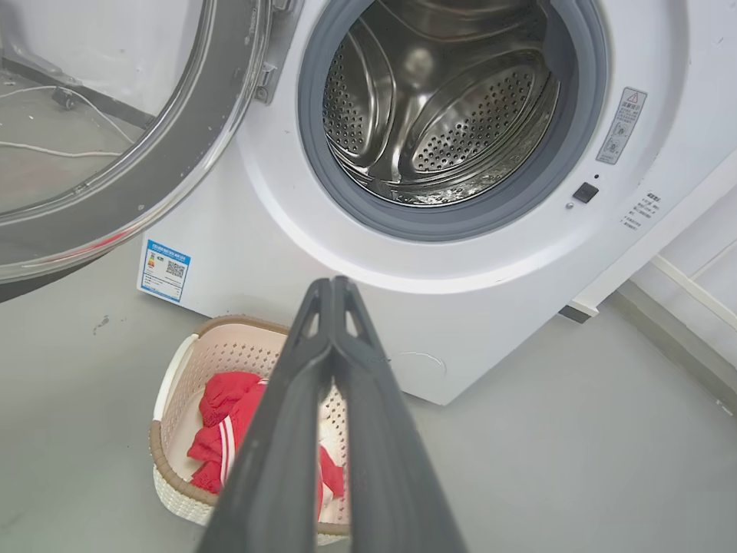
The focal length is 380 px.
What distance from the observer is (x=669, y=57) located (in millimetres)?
380

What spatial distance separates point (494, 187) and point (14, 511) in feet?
2.258

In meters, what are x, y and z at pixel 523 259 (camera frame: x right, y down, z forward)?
(0.216, -0.024, 0.544)

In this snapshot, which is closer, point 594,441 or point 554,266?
point 554,266

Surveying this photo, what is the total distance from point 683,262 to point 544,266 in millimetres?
1602

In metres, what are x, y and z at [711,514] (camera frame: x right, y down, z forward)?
(0.833, 0.580, 0.927)

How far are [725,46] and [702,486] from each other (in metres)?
1.121

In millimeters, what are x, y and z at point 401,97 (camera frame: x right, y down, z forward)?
(66, -365, 764)

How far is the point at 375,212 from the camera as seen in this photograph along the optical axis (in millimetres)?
517

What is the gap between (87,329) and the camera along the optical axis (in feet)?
1.797

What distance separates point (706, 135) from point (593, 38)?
170 mm

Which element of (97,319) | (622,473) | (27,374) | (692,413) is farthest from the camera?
(692,413)

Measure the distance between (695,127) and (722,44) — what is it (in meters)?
0.082

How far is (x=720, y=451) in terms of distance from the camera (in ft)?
3.833

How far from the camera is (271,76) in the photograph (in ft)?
1.353

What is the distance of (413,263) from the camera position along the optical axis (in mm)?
558

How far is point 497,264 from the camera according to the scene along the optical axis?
0.553 meters

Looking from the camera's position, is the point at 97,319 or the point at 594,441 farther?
the point at 594,441

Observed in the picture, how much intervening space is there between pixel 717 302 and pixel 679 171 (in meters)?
1.617

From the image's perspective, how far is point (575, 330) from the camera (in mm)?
1320

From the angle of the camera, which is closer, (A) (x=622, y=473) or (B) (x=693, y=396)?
(A) (x=622, y=473)

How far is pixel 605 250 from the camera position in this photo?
509 mm

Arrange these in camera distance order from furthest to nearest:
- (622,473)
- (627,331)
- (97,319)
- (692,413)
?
1. (627,331)
2. (692,413)
3. (622,473)
4. (97,319)
